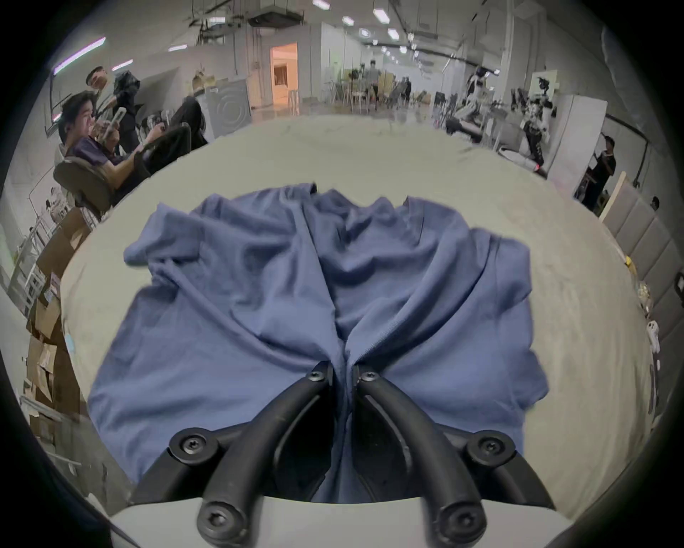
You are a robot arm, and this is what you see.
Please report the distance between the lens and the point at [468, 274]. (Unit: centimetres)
I'd say 17.2 centimetres.
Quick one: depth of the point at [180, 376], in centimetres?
Estimated at 12.9 centimetres.
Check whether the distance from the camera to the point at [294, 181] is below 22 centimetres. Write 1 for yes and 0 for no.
0
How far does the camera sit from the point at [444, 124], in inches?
About 109.0 inches from the camera.
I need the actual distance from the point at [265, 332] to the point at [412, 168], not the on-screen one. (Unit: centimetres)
Around 43.2 centimetres, point to point.
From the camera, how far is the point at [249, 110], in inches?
Its depth is about 67.0 inches.
